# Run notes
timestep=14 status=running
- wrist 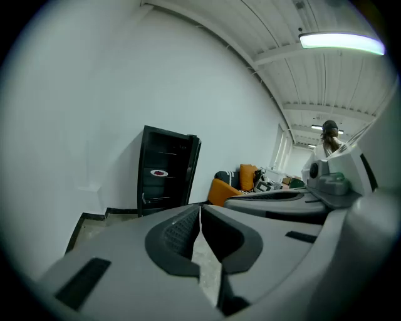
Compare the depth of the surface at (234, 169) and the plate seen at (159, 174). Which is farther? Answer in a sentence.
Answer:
Of the pair the surface at (234, 169) and the plate seen at (159, 174), the one farther out is the surface at (234, 169).
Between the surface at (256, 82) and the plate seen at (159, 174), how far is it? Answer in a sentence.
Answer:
The actual distance between the plate seen at (159, 174) and the surface at (256, 82) is close to 2.56 m.
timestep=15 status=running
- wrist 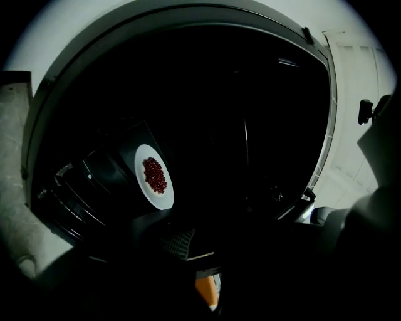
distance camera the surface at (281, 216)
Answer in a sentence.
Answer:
The z-distance from the camera to the surface at (281, 216) is 0.18 m.
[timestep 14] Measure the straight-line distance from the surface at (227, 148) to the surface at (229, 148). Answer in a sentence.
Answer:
A straight line from the surface at (227, 148) to the surface at (229, 148) would be 0.07 m long.
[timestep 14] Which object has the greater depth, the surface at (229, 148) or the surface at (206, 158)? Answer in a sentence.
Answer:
Looking at the surface at (229, 148) and the surface at (206, 158), the one further back is the surface at (229, 148).
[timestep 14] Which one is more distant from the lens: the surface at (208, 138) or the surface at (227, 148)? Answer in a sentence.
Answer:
Given the surface at (208, 138) and the surface at (227, 148), the farther one from the lens is the surface at (227, 148).
